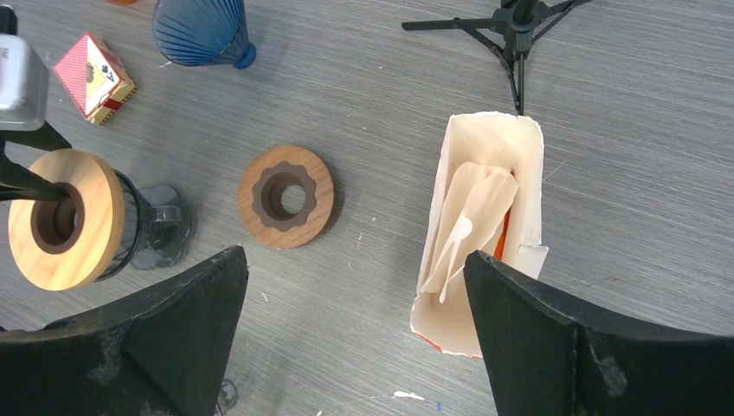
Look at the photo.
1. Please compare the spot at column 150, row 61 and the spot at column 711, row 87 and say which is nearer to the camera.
Comparing the spot at column 150, row 61 and the spot at column 711, row 87, the smaller distance from the camera belongs to the spot at column 711, row 87.
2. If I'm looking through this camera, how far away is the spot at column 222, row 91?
In camera coordinates, the spot at column 222, row 91 has a depth of 16.4 inches.
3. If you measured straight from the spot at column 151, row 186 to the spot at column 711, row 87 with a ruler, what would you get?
The 3D distance between the spot at column 151, row 186 and the spot at column 711, row 87 comes to 21.5 inches.
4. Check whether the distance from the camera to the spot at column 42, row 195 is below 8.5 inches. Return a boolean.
False
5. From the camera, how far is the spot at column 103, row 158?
From the lens, the spot at column 103, row 158 is about 17.6 inches away.
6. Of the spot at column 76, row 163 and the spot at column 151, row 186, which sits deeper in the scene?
Given the spot at column 76, row 163 and the spot at column 151, row 186, the farther one from the lens is the spot at column 151, row 186.
